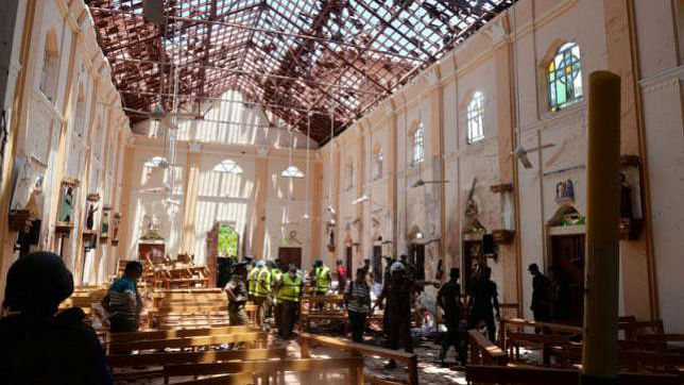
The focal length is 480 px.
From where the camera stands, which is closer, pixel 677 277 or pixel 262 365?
pixel 262 365

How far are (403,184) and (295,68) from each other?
745 cm

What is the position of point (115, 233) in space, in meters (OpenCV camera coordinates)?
(-9.72, 1.75, 20.66)

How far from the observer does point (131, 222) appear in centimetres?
2389

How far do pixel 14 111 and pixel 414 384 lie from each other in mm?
8067

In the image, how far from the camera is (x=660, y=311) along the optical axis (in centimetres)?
791

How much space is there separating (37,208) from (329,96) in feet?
45.4

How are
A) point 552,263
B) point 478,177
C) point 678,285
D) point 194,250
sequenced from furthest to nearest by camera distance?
point 194,250 → point 478,177 → point 552,263 → point 678,285

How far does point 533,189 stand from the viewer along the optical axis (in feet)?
36.1

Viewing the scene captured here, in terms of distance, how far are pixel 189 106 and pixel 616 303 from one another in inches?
1060

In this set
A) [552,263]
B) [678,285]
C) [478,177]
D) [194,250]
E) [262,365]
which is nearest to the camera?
[262,365]

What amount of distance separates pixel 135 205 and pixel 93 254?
783cm

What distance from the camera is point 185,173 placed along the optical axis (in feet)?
82.2

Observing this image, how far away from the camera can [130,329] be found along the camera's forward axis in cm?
587

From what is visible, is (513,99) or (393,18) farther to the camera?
(393,18)

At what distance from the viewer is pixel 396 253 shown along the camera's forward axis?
17.4m

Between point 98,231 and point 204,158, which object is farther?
point 204,158

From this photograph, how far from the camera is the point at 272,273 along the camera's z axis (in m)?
11.7

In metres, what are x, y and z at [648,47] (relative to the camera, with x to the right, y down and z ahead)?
(5.39, -2.55, 8.47)

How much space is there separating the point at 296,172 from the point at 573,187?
1870cm

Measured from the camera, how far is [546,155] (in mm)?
10719

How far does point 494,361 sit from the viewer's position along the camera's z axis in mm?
3760

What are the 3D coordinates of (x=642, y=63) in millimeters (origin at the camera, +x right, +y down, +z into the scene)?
(5328, -2291, 8555)
